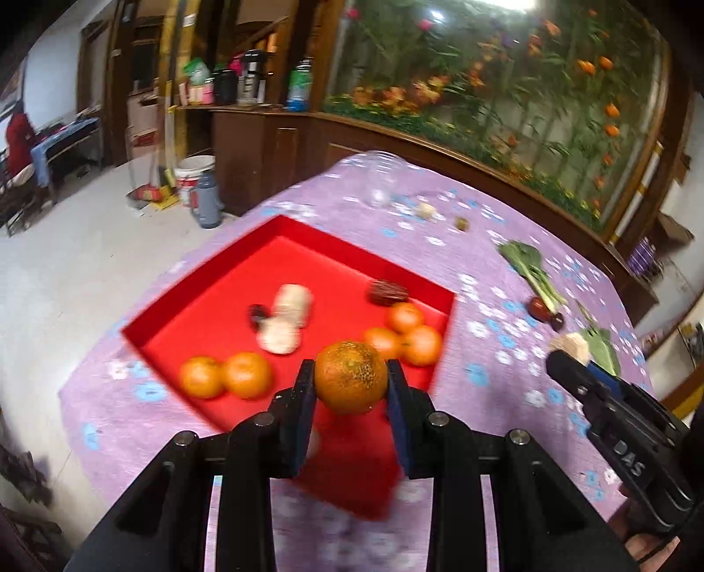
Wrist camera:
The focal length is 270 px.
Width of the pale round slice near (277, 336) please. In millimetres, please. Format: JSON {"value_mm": 35}
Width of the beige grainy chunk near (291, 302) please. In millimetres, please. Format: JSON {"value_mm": 32}
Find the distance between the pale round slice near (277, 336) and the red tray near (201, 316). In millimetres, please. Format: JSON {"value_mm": 84}
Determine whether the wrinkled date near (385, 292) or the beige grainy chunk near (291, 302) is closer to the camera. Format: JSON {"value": "beige grainy chunk"}
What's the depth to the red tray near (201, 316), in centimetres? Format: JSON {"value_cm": 22.8}
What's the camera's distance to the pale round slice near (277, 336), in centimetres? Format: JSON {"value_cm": 21.4}
